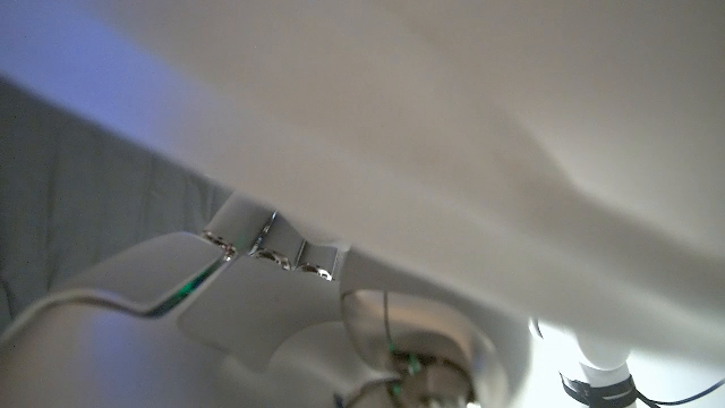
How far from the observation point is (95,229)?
713 millimetres

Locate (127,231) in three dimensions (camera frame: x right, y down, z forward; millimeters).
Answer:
(-726, 63, 791)

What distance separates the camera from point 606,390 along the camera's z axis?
1.038ft

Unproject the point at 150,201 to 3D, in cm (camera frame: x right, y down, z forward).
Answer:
(-67.0, -2.7, 81.0)

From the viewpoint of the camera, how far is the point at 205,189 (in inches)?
38.12

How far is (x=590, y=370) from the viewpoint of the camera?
32.0 centimetres

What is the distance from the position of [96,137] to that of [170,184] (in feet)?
0.761

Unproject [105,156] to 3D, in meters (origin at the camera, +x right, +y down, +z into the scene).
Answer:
(-0.665, -0.130, 0.663)

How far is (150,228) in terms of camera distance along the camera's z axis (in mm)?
849

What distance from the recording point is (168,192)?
0.848 metres

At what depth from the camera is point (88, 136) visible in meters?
0.616

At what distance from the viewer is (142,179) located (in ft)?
2.501

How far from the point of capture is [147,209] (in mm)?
816

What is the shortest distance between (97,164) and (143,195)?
0.147 m
